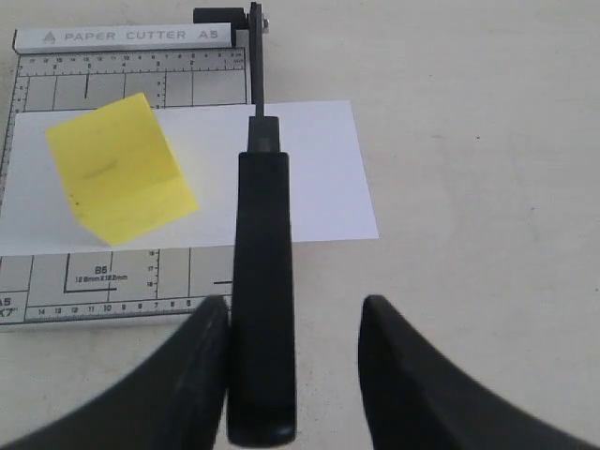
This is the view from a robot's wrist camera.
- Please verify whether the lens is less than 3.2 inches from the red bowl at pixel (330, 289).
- red bowl not visible
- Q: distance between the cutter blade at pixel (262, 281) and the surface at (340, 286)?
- 8.5 inches
